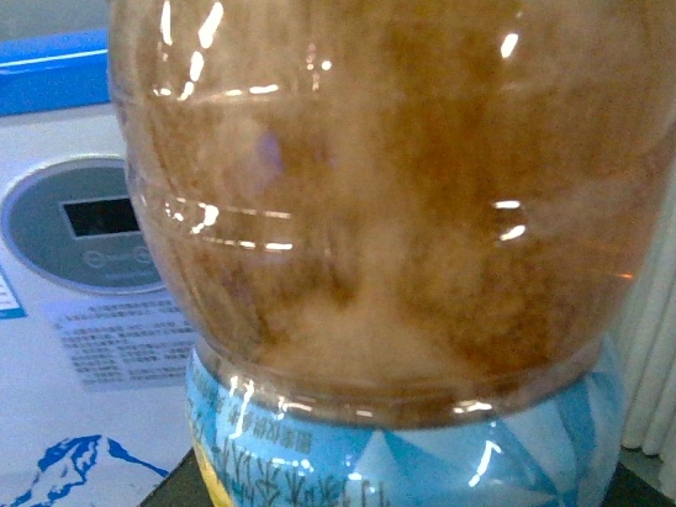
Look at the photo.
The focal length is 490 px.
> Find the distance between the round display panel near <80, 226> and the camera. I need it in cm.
approximately 24 centimetres
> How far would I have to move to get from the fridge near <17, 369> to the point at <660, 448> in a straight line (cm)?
approximately 93 centimetres
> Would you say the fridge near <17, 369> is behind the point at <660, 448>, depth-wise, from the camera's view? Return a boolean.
false
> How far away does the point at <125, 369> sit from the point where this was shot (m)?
approximately 0.30 metres
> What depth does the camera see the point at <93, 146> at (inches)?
approximately 9 inches
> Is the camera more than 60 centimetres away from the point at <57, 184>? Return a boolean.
false
